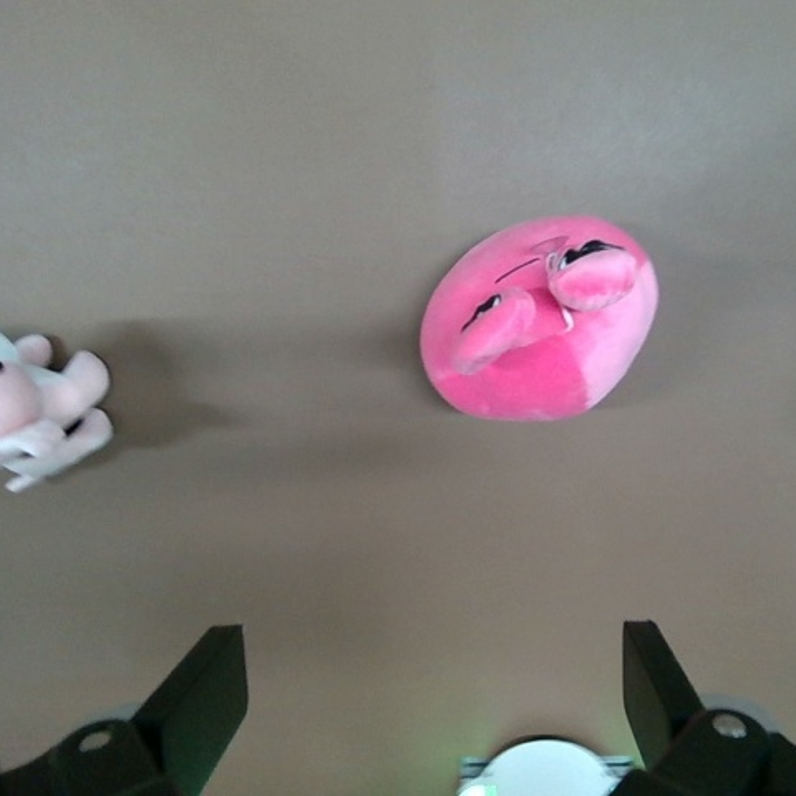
Query: What lateral offset separates the pink toy located at x=538, y=319 from the gripper's fingertips?
A. 0.052 m to the left
B. 0.052 m to the right
Result: B
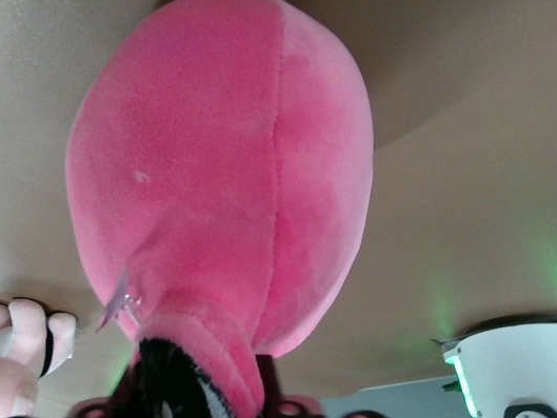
Query: What lateral offset separates the pink toy located at x=220, y=151 from the gripper's fingertips? I need it in m.
Result: 0.008 m to the right
